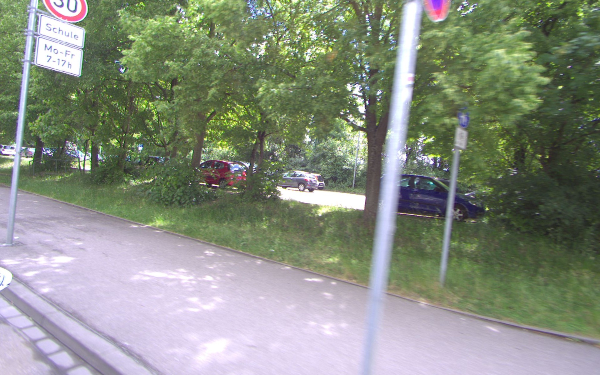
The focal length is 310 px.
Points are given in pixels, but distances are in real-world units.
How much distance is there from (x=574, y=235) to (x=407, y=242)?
388 cm

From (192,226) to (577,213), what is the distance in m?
8.80

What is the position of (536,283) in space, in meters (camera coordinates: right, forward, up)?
(4.03, 5.28, -1.45)

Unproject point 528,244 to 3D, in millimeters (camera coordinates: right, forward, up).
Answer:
(5421, 7360, -1118)

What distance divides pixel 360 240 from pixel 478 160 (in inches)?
137

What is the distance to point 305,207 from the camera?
1000 centimetres

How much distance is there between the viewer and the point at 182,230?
7.69 m

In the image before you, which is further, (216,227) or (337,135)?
(337,135)

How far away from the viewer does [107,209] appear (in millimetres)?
9445

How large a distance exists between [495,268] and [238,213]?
7.27 metres

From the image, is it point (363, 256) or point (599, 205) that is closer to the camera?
point (363, 256)

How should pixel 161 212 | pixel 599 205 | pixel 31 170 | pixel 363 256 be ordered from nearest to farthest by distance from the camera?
pixel 363 256 → pixel 599 205 → pixel 161 212 → pixel 31 170

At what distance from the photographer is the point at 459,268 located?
20.4 feet

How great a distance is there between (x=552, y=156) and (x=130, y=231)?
1015cm

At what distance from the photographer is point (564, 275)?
5.09 m

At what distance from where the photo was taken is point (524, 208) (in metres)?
8.13

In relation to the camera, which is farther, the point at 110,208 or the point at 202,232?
the point at 110,208

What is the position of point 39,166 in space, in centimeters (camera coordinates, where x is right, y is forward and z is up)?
(-1764, 2075, 189)

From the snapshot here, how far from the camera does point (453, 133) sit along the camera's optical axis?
538cm

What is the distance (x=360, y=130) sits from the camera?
864cm

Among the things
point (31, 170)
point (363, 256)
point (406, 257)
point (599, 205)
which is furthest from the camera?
point (31, 170)

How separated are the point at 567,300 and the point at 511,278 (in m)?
1.16

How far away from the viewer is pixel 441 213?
34.1ft
